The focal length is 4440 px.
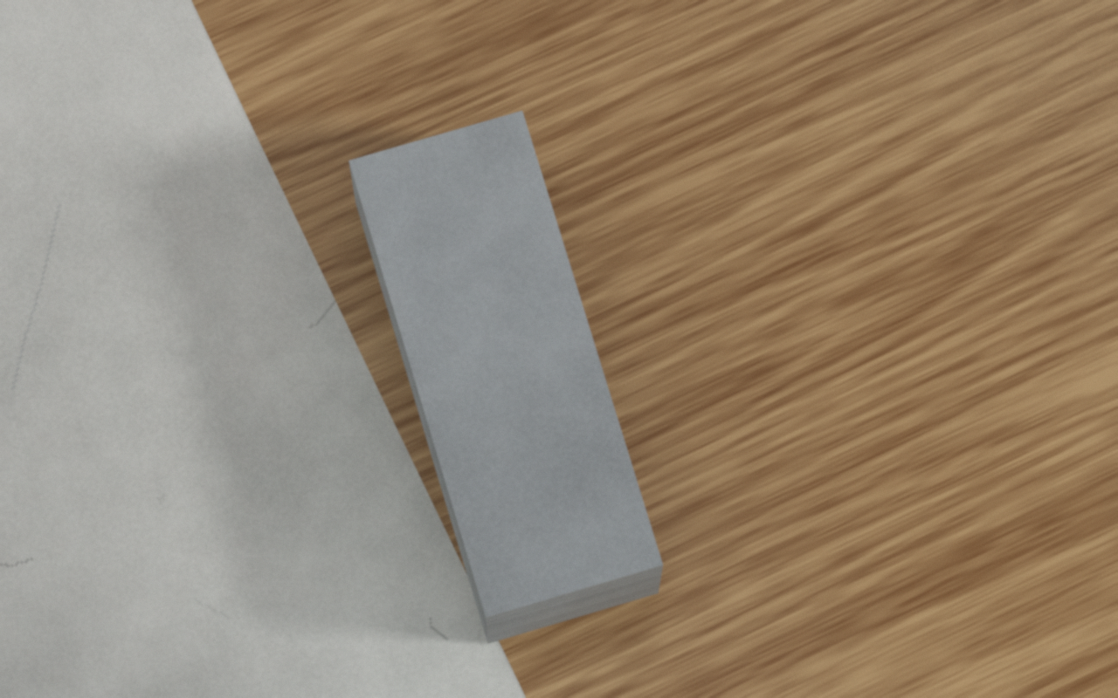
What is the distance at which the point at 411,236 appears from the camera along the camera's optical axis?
942mm

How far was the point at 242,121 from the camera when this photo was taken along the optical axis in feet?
3.235

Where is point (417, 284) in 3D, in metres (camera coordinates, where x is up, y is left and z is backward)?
(0.014, 0.030, -0.940)

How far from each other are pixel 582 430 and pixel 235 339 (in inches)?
3.50

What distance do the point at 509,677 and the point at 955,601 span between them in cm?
9.8

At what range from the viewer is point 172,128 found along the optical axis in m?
0.986

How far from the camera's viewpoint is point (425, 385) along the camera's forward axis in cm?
93.6

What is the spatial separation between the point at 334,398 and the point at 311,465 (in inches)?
0.62

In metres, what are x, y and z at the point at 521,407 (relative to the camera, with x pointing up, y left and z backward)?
(-0.012, 0.008, -0.935)

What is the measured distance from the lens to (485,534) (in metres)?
0.929

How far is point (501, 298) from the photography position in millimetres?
940

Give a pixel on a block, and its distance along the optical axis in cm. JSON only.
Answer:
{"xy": [506, 377], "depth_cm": 93.6}

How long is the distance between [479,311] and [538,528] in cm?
4.8

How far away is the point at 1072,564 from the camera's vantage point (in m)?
0.965

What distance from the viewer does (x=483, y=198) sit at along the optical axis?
0.944 m
